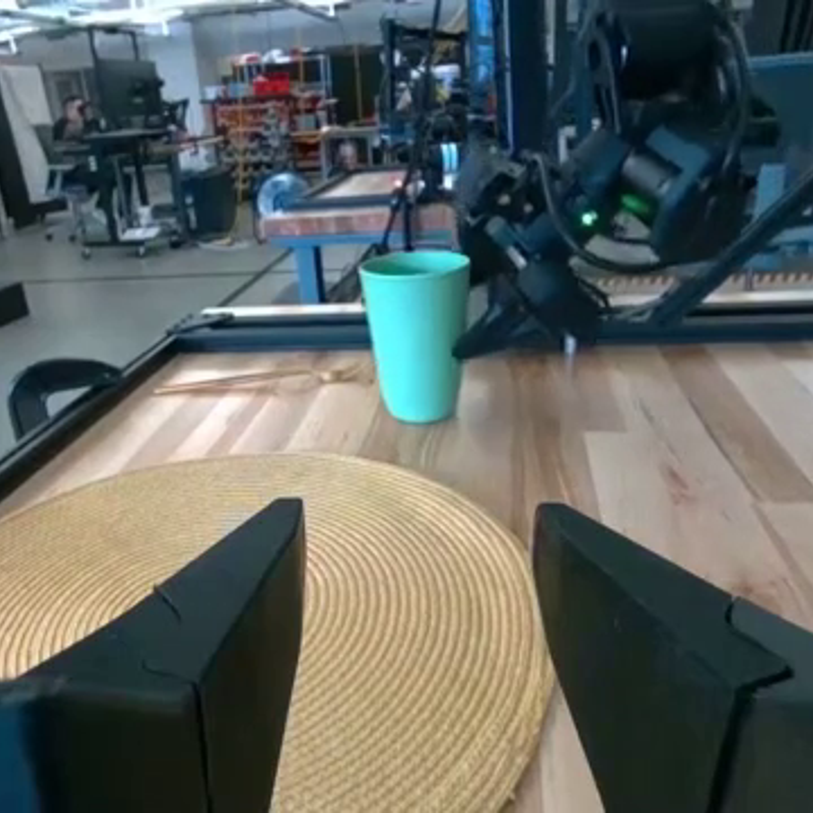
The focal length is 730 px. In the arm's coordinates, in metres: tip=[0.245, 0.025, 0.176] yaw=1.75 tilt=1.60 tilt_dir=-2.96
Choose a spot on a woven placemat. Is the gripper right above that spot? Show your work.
Woven placemat: at (423, 676)
Where the gripper would land: below the picture
Gap right in the picture ≈ 0.003 m
Gap up in the picture ≈ 0.174 m
Picture right, in the arm's axes = (cos(yaw), sin(yaw)) = (cos(1.75), sin(1.75)) = (-0.178, 0.984)
Picture up, in the arm's axes = (-sin(yaw), cos(yaw)) = (-0.984, -0.178)
Move = gap right × picture right + gap up × picture up = 0.003 × (-0.178, 0.984) + 0.174 × (-0.984, -0.178) = (-0.172, -0.028) m
Goal = tip + move = (0.245, 0.025) + (-0.172, -0.028) = (0.073, -0.003) m
Distance to move = √((-0.172)² + (-0.028)²) = 0.174 m
Lined up (within 0.02 m)? 0.174 ≥ 0.02, so no
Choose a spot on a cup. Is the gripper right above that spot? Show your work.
Cup: at (414, 283)
Where the gripper would land: below the picture
Gap right in the picture ≈ 0.020 m
Gap up in the picture ≈ 0.429 m
Picture right, in the arm's axes = (cos(yaw), sin(yaw)) = (cos(1.75), sin(1.75)) = (-0.178, 0.984)
Picture up, in the arm's axes = (-sin(yaw), cos(yaw)) = (-0.984, -0.178)
Move = gap right × picture right + gap up × picture up = 0.020 × (-0.178, 0.984) + 0.429 × (-0.984, -0.178) = (-0.426, -0.057) m
Goal = tip + move = (0.245, 0.025) + (-0.426, -0.057) = (-0.181, -0.032) m
Distance to move = √((-0.426)² + (-0.057)²) = 0.430 m
Lined up (within 0.02 m)? 0.430 ≥ 0.02, so no
